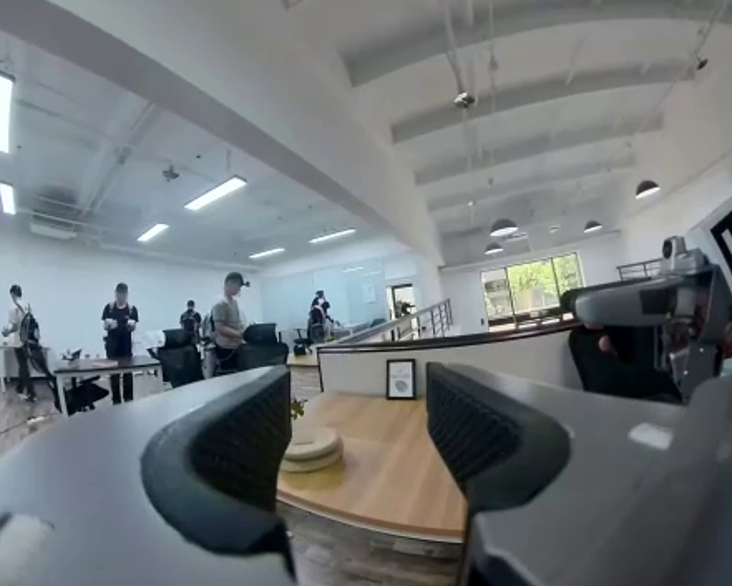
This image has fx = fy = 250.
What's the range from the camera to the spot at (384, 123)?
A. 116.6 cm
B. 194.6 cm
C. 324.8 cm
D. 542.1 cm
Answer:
C
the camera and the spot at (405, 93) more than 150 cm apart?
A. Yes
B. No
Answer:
A
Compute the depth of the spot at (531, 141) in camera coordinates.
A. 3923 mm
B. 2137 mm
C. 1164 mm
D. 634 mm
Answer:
A
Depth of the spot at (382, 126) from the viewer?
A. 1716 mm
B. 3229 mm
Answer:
B
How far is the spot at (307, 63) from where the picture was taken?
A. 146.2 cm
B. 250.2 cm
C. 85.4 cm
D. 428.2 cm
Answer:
A
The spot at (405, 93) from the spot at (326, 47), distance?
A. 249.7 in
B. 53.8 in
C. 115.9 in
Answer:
B
